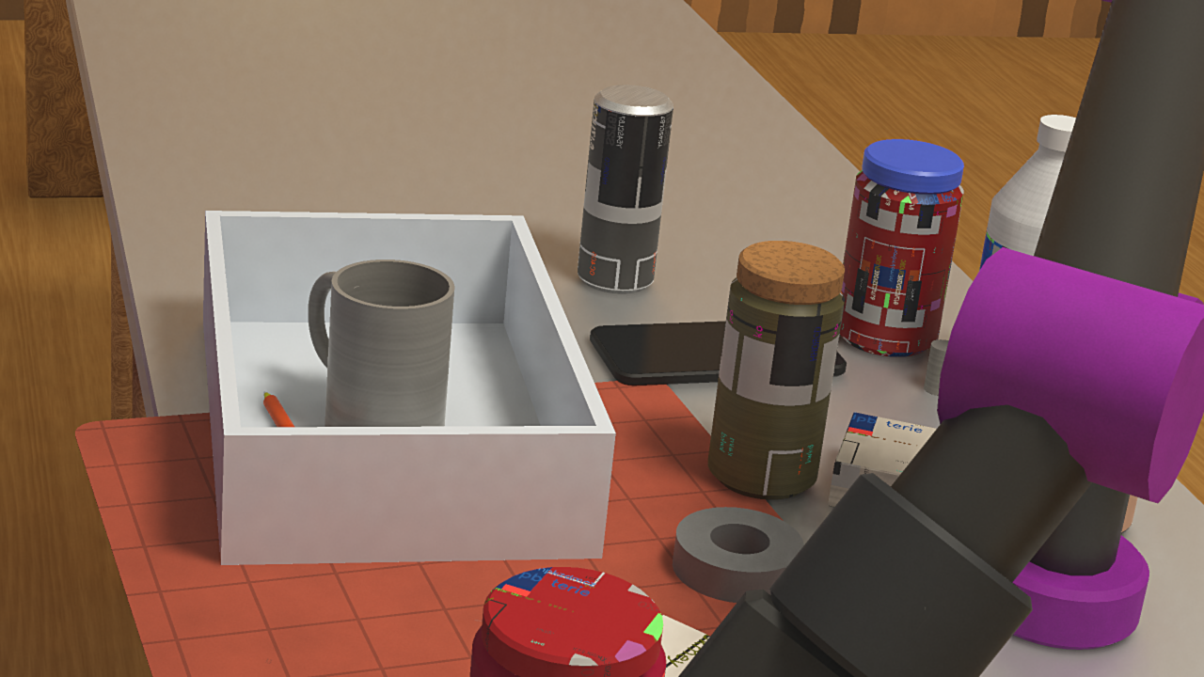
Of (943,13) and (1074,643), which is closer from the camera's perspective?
(1074,643)

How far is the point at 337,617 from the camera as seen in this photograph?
1.091 metres

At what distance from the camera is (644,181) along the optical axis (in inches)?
57.43

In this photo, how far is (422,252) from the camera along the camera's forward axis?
54.76 inches

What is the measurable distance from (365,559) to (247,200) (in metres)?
0.510

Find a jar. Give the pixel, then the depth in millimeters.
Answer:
(900, 246), 1404 millimeters

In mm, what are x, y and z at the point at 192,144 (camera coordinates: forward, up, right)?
(1678, 148, -313)

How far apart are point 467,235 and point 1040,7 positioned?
3.303 metres

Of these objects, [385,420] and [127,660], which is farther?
[127,660]

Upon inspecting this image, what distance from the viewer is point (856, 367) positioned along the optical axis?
1422 mm

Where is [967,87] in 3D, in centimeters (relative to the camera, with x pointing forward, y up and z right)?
(414.9, 47.4, 69.0)

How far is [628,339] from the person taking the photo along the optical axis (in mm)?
1406

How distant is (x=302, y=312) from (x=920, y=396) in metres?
0.395

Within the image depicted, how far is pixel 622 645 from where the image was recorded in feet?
2.867

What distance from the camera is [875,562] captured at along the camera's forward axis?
0.719 m

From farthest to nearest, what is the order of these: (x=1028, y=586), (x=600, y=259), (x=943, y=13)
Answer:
(x=943, y=13)
(x=600, y=259)
(x=1028, y=586)

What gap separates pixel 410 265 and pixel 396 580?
21.6cm

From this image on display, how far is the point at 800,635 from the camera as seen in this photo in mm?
734
